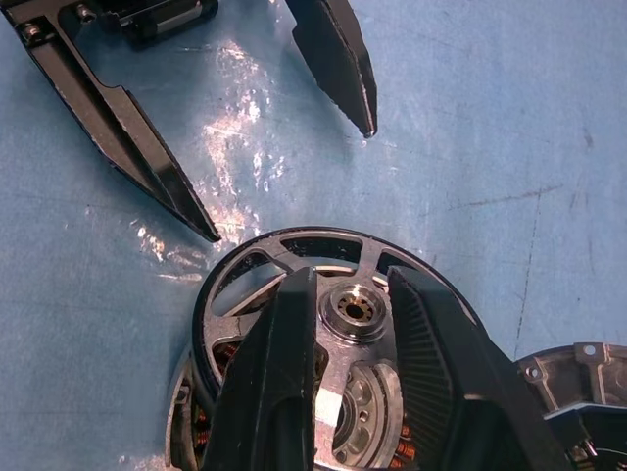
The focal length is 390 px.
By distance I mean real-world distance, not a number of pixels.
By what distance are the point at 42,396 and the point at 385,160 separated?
0.160m

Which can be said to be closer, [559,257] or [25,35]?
[25,35]

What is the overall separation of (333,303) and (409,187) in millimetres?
101

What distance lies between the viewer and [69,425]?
123mm

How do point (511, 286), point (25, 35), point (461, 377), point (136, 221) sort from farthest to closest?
1. point (511, 286)
2. point (136, 221)
3. point (25, 35)
4. point (461, 377)

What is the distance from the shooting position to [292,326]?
0.072 meters

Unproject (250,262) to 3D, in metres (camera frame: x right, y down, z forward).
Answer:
(-0.020, 0.008, 0.124)

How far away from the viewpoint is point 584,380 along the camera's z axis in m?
0.117

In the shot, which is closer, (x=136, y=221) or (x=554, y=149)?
(x=136, y=221)

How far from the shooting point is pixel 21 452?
118 mm

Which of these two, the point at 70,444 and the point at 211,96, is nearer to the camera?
the point at 70,444

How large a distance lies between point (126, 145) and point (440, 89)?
0.507 ft

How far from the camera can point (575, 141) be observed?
0.758 feet

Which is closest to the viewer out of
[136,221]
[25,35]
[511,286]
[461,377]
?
[461,377]

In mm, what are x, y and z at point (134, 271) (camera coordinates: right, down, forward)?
(-63, 12, 136)

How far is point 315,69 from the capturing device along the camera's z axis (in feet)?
0.532

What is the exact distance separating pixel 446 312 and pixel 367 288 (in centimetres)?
3.5

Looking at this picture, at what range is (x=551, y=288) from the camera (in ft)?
0.683

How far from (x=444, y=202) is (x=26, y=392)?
0.182 metres

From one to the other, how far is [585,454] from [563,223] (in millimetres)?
142

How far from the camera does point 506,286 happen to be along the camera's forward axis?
19.8 cm

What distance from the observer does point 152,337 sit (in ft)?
0.444

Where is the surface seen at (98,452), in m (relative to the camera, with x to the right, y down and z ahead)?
(-0.070, 0.070, 0.125)
